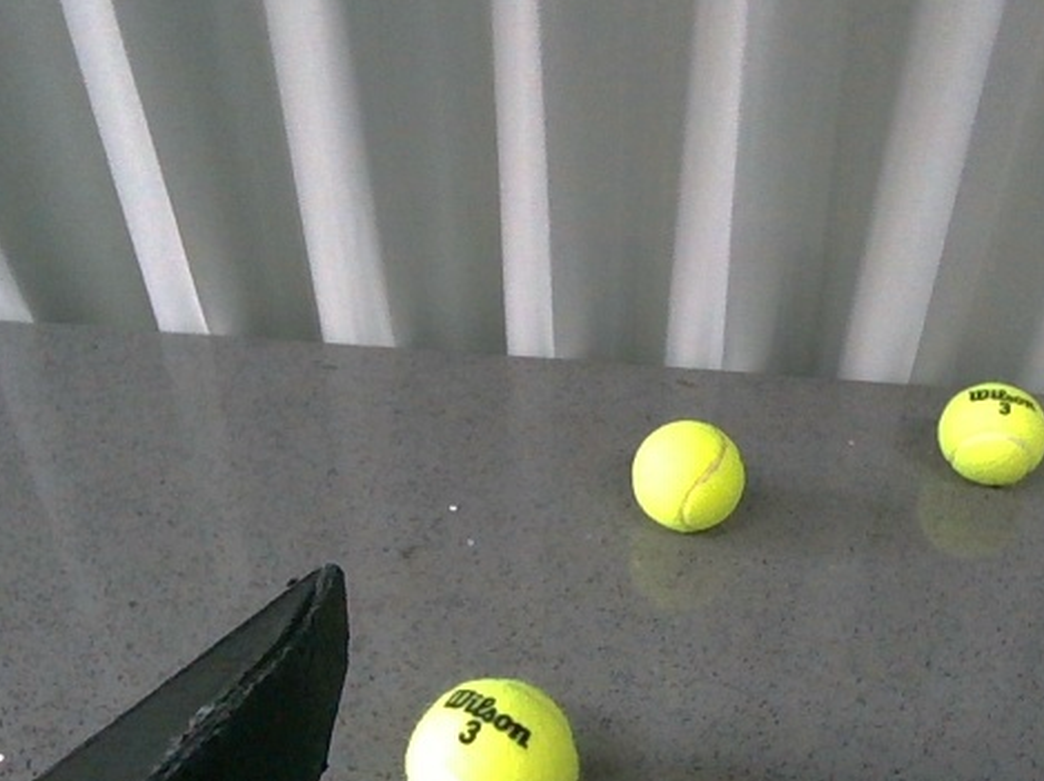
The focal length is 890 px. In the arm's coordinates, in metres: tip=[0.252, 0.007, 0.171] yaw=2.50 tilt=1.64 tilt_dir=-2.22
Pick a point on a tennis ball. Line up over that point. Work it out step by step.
Tennis ball: at (490, 766)
Spot straight below the gripper: below the image
Gap right in the image ≈ -0.052 m
Gap up in the image ≈ 0.156 m
Image right, in the arm's axes = (cos(yaw), sin(yaw)) = (cos(2.50), sin(2.50)) = (-0.801, 0.598)
Image up, in the arm's axes = (-sin(yaw), cos(yaw)) = (-0.598, -0.801)
Move = gap right × image right + gap up × image up = -0.052 × (-0.801, 0.598) + 0.156 × (-0.598, -0.801) = (-0.052, -0.156) m
Goal = tip + move = (0.252, 0.007) + (-0.052, -0.156) = (0.200, -0.149) m
Length of the move = √((-0.052)² + (-0.156)²) = 0.164 m
Already lined up (within 0.02 m)? 0.164 ≥ 0.02, so no
